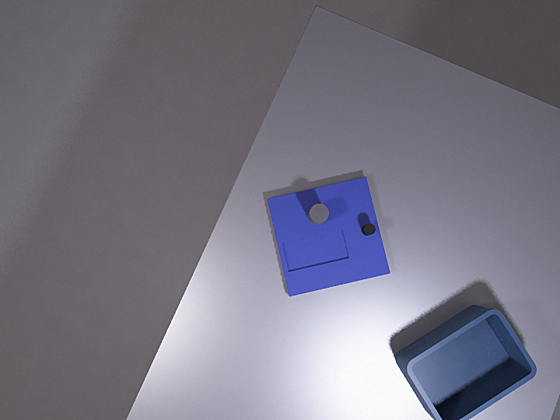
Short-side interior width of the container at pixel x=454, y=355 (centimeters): 10.1 cm
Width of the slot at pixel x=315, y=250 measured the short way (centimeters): 4.8 cm
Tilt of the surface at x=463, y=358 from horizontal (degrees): 0°
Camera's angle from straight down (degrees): 6°
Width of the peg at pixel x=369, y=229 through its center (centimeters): 1.8 cm
